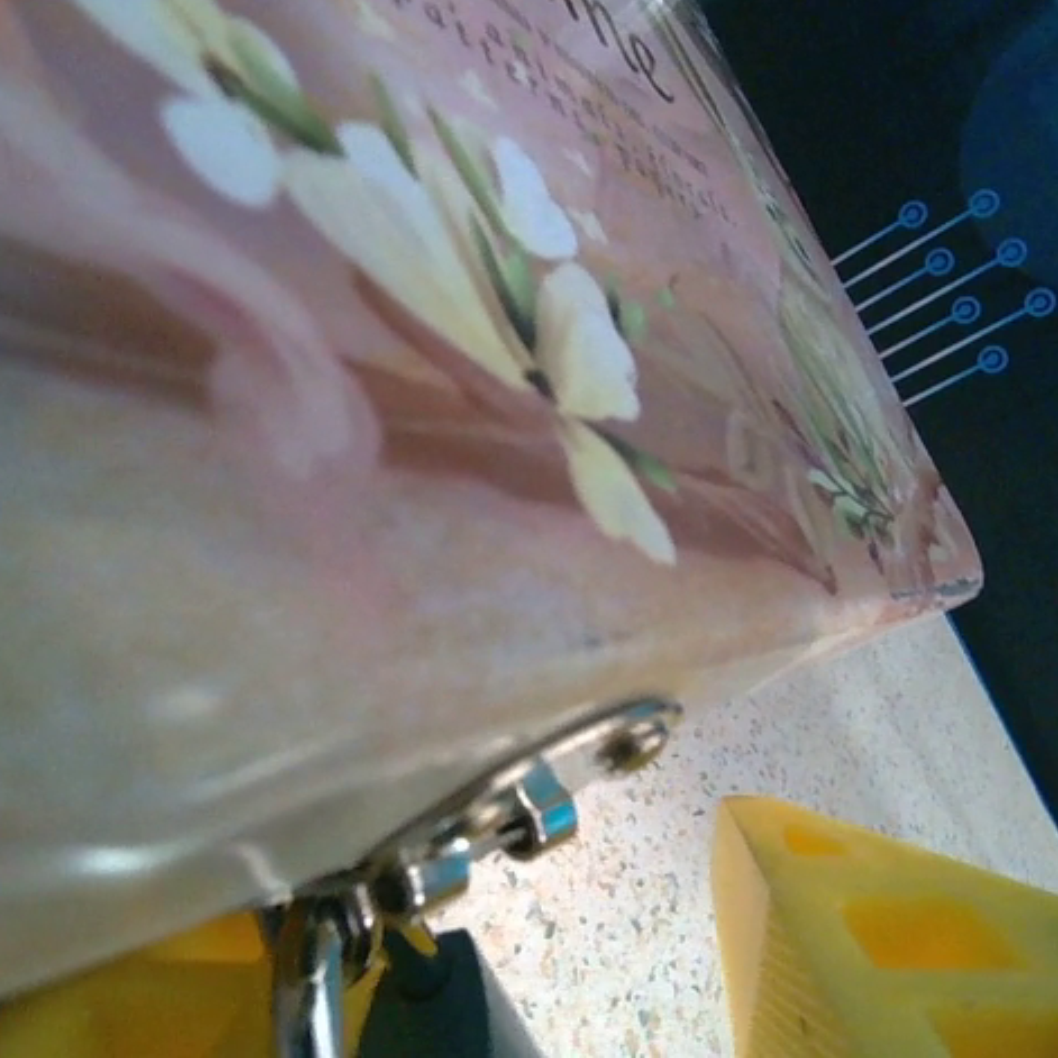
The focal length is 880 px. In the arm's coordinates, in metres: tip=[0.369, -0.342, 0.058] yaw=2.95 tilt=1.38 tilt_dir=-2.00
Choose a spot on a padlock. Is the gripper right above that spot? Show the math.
Padlock: at (317, 980)
Going straight down, the gripper lands at: (299, 936)
Error right in the picture ≈ -0.031 m, ignoring height (the point only appears right of the landing spot because of the viewpoint)
Error up in the picture ≈ -0.023 m
Picture right, in the arm's axes = (cos(yaw), sin(yaw)) = (cos(2.95), sin(2.95)) = (-0.982, 0.190)
Picture up, in the arm's axes = (-sin(yaw), cos(yaw)) = (-0.190, -0.982)
Move = error right × picture right + error up × picture up = -0.031 × (-0.982, 0.190) + (-0.023) × (-0.190, -0.982) = (0.035, 0.017) m
New position = tip + move = (0.369, -0.342) + (0.035, 0.017) = (0.404, -0.325) m
Length of the move = √(0.035² + 0.017²) = 0.039 m
Lined up (within 0.02 m)? 0.039 ≥ 0.02, so no
